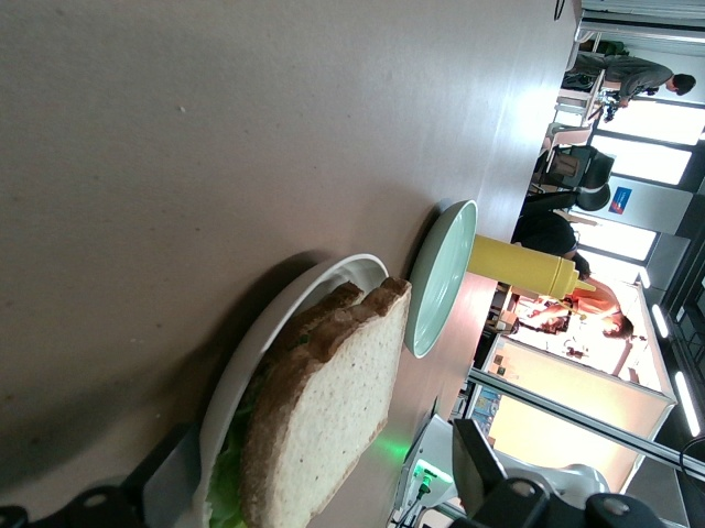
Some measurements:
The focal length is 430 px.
Give me the range from the camera to the sandwich @ (331, 408). Measure in m. Tell me briefly.

Roughly 0.216 meters from the viewpoint.

How far off is the spot at (426, 75) from the sandwich @ (331, 408) (m)? Tell me briefly.

Roughly 0.261 meters in a straight line.

What's the distance to the spot at (528, 143) from the camera position (m)? Tell me briefly.

1.031 meters from the camera.

Report the depth value at the spot at (14, 286). Measure in m. Tell me briefly.

Roughly 0.120 meters.

Between the spot at (426, 75) and the spot at (245, 386), which is further from where the shot was taken? Tell me briefly.

That's the spot at (426, 75).

I want to know how far the spot at (263, 187) is from the camera. Measure in m. Tell me briefly.

Looks like 0.202 meters.

